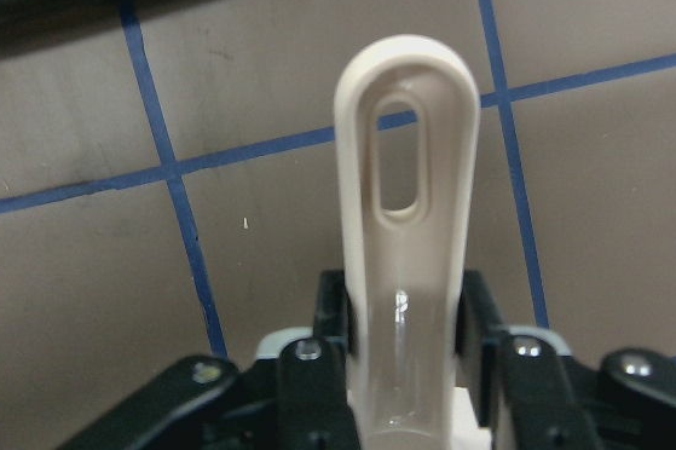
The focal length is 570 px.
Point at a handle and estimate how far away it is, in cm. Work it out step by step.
Position in the image: (403, 253)
Endpoints: (344, 242), (464, 242)
Apparent size = 464 - 344 = 120 px
Real size ≈ 3.1 cm
Depth = focal length × real size / apparent size = 570 × 3.1 / 120 = 14.7 cm
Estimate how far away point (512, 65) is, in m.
0.408
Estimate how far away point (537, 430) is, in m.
0.078
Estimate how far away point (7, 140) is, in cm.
36.7
